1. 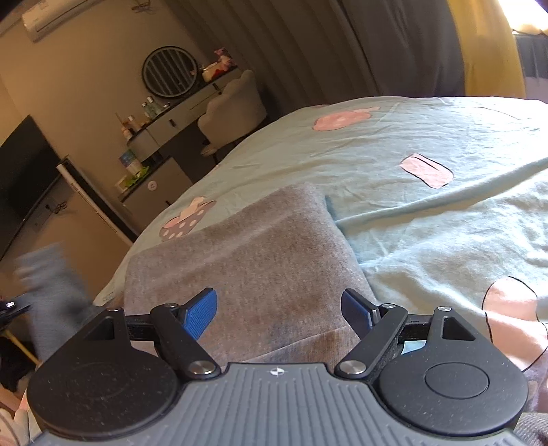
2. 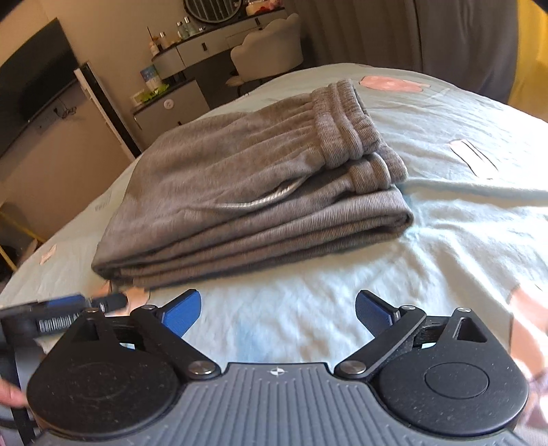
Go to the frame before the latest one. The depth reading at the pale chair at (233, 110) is four feet.
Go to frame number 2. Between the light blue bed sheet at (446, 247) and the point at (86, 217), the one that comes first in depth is the light blue bed sheet at (446, 247).
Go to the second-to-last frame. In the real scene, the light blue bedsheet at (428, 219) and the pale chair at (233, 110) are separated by five feet, point to point.
